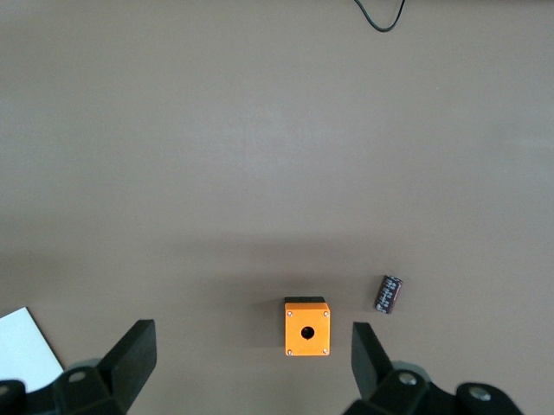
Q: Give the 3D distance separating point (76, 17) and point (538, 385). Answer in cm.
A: roughly 105.1 cm
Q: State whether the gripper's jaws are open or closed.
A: Open
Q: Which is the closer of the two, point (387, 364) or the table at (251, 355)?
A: point (387, 364)
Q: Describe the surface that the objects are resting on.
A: The objects are on a smooth, plain greyish-beige surface.
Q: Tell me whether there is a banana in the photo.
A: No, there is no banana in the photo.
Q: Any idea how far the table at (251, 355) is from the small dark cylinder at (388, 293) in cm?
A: roughly 27.0 cm
